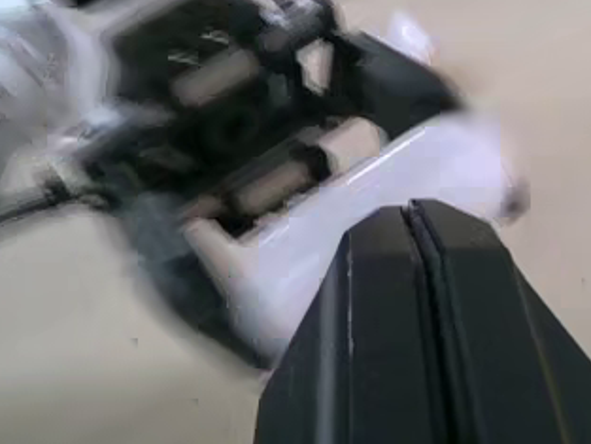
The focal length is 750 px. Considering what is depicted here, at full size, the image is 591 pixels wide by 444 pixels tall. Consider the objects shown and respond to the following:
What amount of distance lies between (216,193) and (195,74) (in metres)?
0.031

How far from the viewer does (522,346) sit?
0.065 meters

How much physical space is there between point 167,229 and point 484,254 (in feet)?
0.341

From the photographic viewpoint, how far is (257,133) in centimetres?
19.3

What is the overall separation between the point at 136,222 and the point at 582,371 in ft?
0.420

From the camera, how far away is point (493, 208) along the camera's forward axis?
0.146 m

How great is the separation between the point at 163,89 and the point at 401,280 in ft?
0.411

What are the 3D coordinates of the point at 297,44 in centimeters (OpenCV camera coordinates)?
(0.1, -4.5, 18.7)

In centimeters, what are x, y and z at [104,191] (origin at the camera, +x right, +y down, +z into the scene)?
(-4.5, -0.7, 18.2)

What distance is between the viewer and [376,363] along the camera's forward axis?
0.064 meters

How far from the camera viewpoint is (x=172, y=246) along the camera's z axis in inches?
6.54

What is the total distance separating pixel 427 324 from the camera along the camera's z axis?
6.9cm

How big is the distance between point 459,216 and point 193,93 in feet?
0.368

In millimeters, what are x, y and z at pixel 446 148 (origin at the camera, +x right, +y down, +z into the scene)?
(30, -15, 147)

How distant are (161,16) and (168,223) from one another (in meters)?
0.053

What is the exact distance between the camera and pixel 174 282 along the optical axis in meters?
0.166

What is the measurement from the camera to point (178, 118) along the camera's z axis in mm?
184

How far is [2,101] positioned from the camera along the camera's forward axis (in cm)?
26.8
